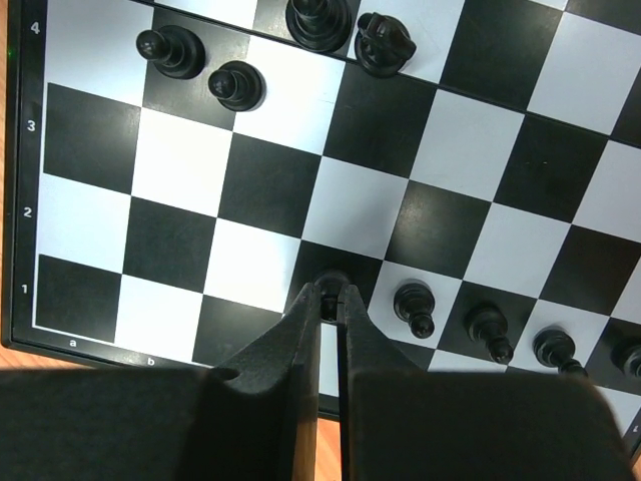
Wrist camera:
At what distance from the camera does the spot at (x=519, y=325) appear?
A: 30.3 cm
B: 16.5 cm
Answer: B
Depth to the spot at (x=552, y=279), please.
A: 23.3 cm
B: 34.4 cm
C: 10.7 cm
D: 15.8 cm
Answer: D
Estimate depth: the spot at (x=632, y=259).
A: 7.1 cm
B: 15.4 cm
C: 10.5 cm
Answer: B
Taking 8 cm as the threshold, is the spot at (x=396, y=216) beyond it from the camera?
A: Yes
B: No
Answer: A
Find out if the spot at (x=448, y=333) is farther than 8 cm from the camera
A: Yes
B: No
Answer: A
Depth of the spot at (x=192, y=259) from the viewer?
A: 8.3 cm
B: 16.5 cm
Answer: B
